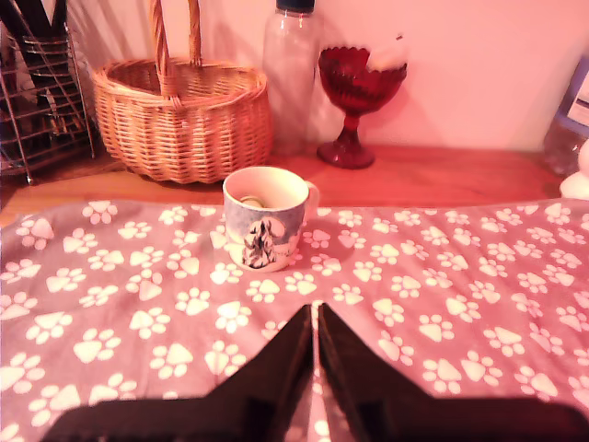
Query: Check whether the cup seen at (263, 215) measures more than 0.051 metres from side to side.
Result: yes
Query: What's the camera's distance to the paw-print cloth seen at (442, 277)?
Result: about 43.9 centimetres
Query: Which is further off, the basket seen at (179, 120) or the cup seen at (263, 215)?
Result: the basket
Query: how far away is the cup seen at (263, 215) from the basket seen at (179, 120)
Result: about 17.7 centimetres
